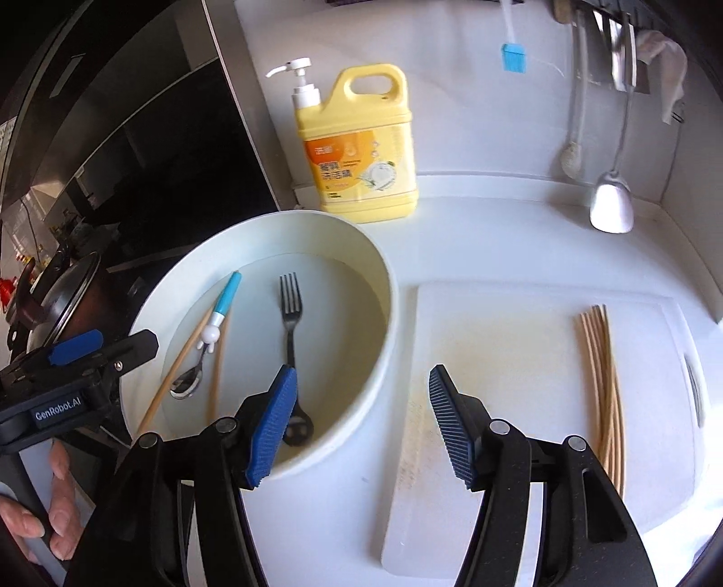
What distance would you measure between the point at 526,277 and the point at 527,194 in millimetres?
190

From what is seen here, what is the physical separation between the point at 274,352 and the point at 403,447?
0.143 meters

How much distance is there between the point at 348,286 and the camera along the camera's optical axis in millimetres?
283

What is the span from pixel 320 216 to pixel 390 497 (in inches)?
10.57

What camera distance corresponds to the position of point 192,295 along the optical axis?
0.308 m

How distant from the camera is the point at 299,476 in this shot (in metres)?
0.193

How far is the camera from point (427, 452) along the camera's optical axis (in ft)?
0.603

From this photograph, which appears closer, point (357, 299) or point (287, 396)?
point (287, 396)

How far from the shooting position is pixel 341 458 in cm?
19.9

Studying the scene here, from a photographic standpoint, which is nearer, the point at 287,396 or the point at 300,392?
the point at 287,396

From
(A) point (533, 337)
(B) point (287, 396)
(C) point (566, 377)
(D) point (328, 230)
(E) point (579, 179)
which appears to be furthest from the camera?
(E) point (579, 179)

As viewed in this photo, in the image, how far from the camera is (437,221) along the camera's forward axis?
1.200 feet

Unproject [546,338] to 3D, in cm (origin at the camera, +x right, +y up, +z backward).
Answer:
(17.0, -2.8, -21.8)

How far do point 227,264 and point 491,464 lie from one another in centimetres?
35.3

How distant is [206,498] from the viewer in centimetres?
4.6

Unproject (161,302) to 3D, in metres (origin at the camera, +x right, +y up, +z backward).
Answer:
(-0.243, 0.007, -0.271)

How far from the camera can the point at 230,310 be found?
292 millimetres

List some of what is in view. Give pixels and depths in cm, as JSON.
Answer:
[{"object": "counter", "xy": [488, 235], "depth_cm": 33.0}, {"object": "fork", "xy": [289, 312], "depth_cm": 27.3}, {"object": "white cutting board", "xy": [520, 370], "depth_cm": 20.6}, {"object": "yellow detergent bottle", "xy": [362, 149], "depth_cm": 29.1}]
